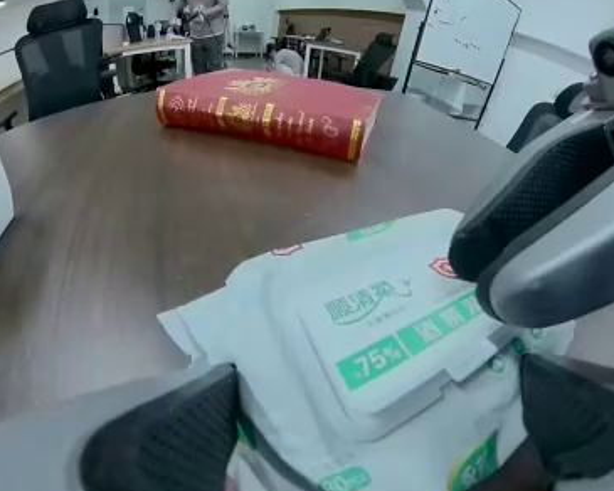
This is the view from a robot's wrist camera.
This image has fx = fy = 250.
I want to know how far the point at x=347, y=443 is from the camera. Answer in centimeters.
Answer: The depth is 7 centimeters.
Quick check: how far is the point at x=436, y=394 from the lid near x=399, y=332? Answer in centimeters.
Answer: Estimated: 3 centimeters.
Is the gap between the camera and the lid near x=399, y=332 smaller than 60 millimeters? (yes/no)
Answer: No.
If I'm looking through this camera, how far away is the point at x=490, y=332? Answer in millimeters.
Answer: Estimated at 87 millimeters.
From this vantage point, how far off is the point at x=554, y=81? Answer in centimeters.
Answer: It's about 147 centimeters away.
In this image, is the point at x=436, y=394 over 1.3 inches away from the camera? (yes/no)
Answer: Yes.
